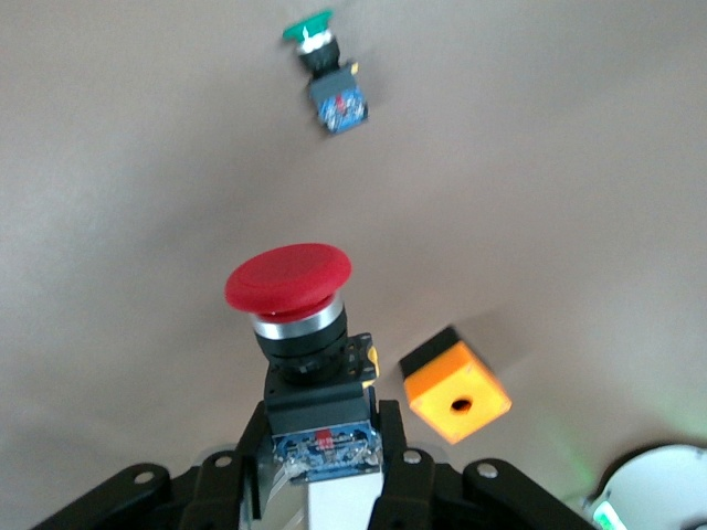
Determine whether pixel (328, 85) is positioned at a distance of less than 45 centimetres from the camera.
Yes
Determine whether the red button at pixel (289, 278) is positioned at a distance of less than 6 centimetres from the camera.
No
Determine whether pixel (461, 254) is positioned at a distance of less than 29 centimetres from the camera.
No
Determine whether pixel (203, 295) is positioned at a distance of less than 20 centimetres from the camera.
No
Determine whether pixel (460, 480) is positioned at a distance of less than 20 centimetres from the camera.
Yes
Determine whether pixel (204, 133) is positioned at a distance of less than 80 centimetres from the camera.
Yes
